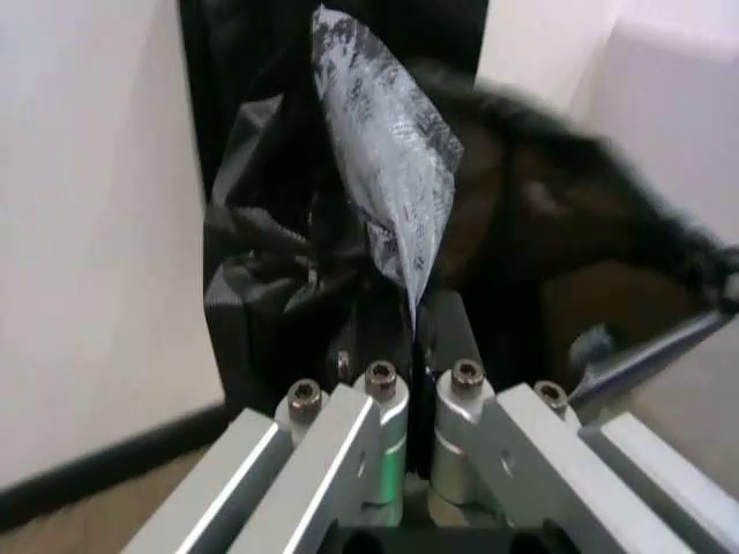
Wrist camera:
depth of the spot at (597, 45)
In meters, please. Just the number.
0.585
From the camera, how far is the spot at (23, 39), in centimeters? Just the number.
27.0
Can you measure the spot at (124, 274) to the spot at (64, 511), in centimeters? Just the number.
25.0
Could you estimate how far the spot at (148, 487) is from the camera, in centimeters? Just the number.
47.1
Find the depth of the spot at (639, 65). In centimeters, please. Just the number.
55.6
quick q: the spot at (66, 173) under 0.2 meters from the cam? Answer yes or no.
No
